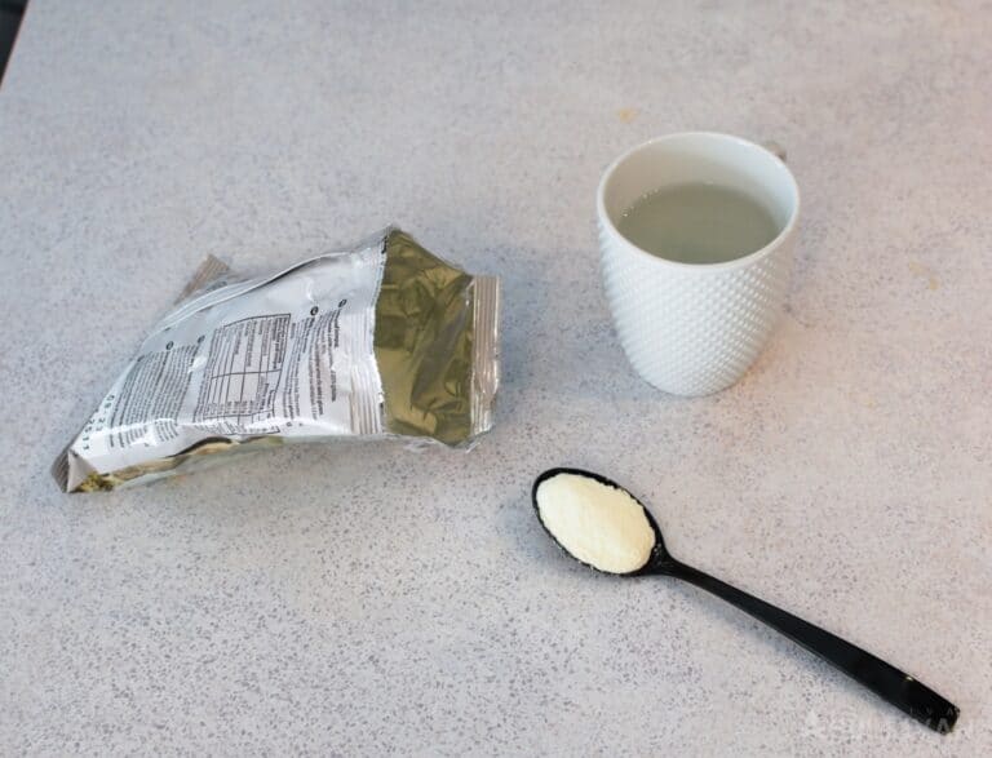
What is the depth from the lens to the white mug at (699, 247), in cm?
55.0
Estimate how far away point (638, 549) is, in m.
0.486
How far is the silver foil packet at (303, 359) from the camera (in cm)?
56.7
